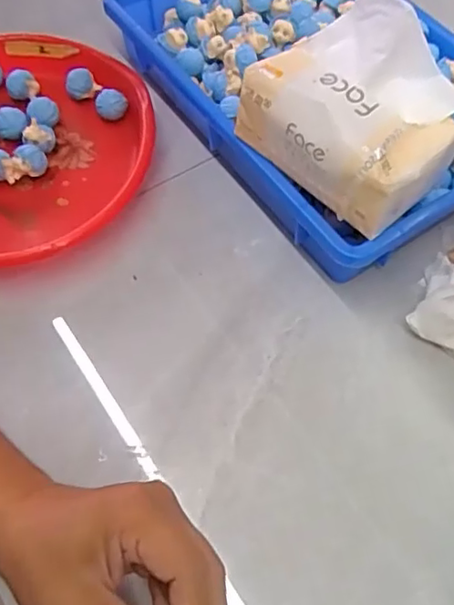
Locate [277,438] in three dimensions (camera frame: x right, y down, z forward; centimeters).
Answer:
(3.6, 9.5, 41.1)

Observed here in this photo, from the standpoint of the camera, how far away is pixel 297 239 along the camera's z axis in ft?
1.556

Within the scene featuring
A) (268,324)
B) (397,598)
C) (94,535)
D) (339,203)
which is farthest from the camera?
(268,324)

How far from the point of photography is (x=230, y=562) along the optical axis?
37.5 cm

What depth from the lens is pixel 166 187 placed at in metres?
0.516

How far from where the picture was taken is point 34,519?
307mm

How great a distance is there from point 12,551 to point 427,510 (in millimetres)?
251

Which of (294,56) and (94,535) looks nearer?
(94,535)

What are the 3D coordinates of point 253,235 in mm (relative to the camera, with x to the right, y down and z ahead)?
(23, -56, 490)

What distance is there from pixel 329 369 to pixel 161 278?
0.496ft

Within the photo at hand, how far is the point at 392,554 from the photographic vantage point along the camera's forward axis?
37.0cm

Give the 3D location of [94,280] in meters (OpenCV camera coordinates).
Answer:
(-0.104, -0.018, 0.472)

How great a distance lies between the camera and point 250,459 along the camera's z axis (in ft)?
1.326

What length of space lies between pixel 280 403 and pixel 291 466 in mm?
46

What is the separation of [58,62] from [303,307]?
0.337 metres

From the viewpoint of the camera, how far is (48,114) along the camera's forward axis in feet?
1.745

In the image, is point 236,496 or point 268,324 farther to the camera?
point 268,324

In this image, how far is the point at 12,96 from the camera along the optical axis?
551mm

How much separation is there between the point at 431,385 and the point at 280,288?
0.449 feet

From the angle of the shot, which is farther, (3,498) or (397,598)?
(397,598)

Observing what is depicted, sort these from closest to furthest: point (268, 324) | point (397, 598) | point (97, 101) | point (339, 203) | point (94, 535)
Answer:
point (94, 535) → point (397, 598) → point (339, 203) → point (268, 324) → point (97, 101)

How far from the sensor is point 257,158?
0.455 meters

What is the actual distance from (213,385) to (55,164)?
25.2cm
